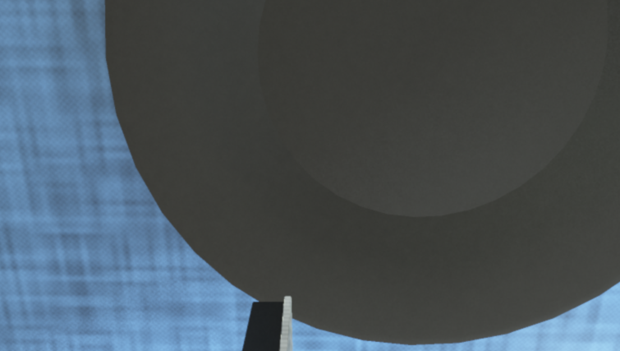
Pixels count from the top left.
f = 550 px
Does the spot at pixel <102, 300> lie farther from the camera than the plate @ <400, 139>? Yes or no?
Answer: Yes
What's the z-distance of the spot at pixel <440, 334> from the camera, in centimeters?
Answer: 20.2 cm
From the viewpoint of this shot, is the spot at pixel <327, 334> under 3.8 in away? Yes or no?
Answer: No
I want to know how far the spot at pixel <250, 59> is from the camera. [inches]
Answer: 7.2 in
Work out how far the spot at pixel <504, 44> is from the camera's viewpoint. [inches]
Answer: 7.1 in
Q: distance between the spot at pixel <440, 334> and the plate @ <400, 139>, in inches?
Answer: 2.9 in
